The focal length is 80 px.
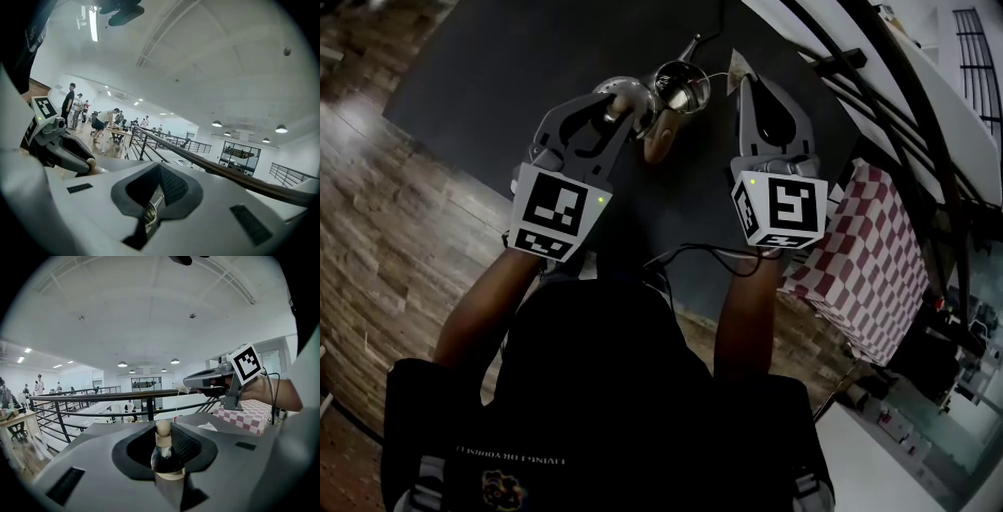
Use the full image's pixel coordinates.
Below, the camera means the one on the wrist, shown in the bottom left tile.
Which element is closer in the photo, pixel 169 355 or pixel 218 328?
pixel 218 328

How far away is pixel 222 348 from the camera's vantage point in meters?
2.413

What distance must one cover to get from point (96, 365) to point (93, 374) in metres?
1.322

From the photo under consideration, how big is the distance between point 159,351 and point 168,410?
4781 millimetres

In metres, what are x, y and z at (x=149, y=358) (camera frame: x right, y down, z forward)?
(-0.925, -2.122, 5.890)

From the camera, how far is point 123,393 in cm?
72.1

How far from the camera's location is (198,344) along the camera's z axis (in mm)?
3553

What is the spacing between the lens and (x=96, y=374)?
4252 mm

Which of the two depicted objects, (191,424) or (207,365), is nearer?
(191,424)

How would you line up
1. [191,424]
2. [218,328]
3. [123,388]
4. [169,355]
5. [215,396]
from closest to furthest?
[215,396], [191,424], [218,328], [169,355], [123,388]

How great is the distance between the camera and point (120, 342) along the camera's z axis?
340.5 cm

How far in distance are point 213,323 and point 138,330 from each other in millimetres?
3375

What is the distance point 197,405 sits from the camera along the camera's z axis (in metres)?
0.922

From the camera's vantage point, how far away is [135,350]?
4.589 metres

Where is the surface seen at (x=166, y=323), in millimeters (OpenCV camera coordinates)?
(236, -2575, 2651)

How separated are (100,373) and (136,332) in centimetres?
368.1

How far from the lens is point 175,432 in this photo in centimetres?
8.9

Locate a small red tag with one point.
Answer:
(175, 418)

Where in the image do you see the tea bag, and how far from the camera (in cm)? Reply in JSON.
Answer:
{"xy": [182, 388], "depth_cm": 21.7}
